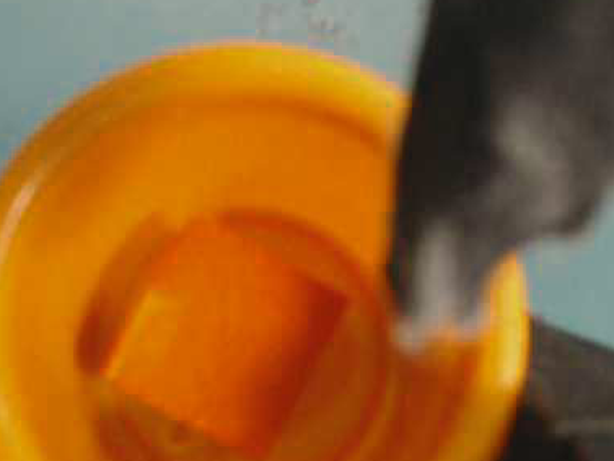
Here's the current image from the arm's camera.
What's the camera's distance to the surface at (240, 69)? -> 10.7 cm
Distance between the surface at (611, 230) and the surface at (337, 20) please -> 7.4 cm
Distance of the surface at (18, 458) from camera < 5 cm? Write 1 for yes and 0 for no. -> 0
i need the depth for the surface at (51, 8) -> 23.1 cm
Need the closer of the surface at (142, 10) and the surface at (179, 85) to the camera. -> the surface at (179, 85)
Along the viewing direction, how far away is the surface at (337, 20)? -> 23.0 cm
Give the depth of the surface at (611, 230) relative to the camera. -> 22.4 cm
